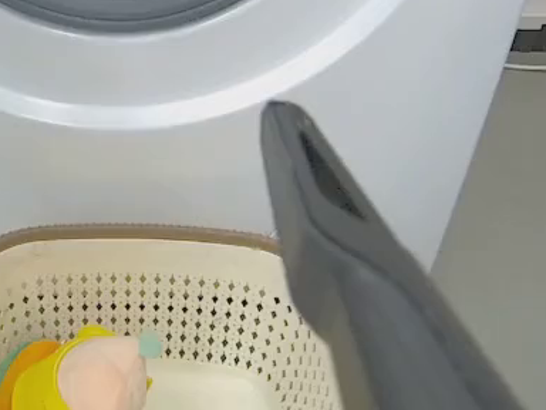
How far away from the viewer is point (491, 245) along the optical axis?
2.832 feet

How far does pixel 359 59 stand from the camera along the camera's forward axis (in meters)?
0.537

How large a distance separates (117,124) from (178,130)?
0.163ft

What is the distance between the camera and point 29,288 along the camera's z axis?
583 mm

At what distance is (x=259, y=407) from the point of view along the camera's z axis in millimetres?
645

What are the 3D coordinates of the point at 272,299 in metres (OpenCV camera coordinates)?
(-0.006, 0.078, 0.616)

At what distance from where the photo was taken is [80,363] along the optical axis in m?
0.493

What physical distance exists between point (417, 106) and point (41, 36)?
0.301 metres

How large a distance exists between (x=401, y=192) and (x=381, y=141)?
0.208 feet

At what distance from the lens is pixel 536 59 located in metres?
1.208

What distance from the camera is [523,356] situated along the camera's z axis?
74.8cm

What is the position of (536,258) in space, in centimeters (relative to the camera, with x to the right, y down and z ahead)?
(28.4, 5.5, 85.5)

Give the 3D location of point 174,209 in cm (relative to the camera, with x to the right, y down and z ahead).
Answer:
(-8.9, 0.5, 61.0)

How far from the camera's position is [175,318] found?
0.635m

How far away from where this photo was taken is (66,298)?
0.604 metres

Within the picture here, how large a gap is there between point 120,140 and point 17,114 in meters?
0.085
